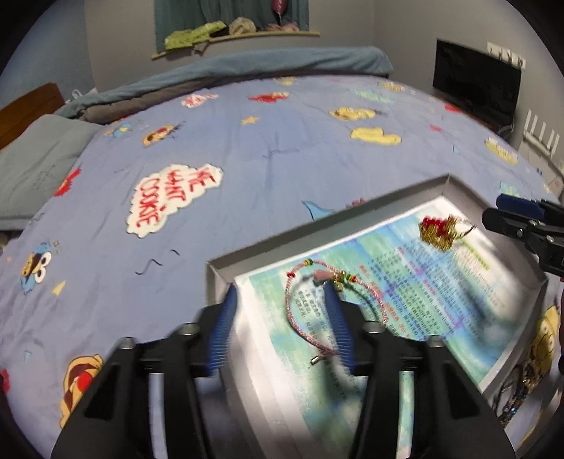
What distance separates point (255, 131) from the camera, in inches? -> Point (255, 131) sits about 15.4 inches away.
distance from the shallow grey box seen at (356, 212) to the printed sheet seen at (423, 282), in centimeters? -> It's about 9.0 centimeters.
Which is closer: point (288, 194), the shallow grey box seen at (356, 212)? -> The shallow grey box seen at (356, 212) is nearer.
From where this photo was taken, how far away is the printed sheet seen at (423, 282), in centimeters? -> The depth is 15.9 centimeters.
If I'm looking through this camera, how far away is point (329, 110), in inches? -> Depth: 18.1 inches.
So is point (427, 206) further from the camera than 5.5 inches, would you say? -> Yep.
